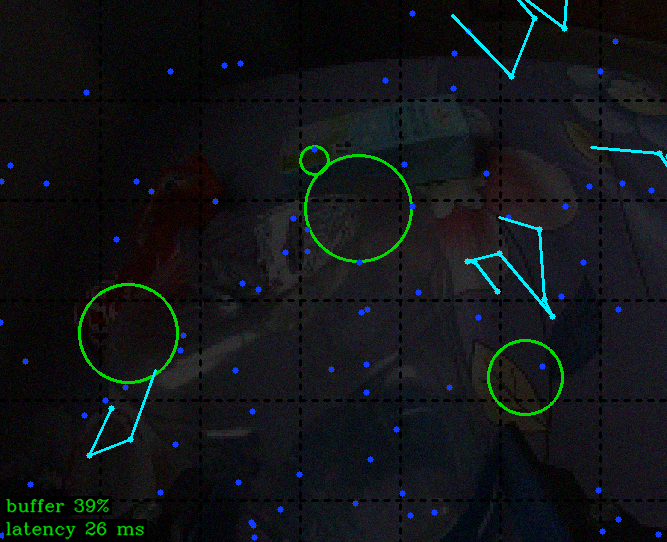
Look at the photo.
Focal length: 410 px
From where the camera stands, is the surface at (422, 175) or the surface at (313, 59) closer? The surface at (422, 175) is closer.
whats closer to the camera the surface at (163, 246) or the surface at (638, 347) The surface at (638, 347) sits closer.
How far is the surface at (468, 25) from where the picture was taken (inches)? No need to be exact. Close to 29 inches.
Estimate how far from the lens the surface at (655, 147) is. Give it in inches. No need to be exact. 9 inches.
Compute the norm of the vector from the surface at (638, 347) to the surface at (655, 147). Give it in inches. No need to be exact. About 7 inches, straight-line.
